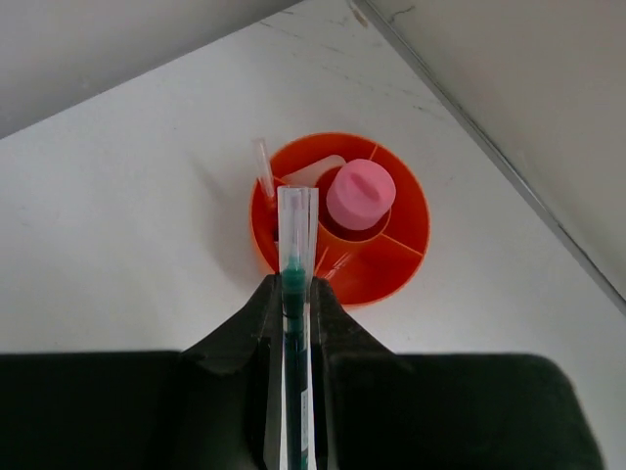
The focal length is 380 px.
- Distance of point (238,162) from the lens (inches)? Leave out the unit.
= 15.9
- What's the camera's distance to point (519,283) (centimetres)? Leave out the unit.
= 42.5
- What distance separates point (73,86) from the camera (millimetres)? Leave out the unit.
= 407
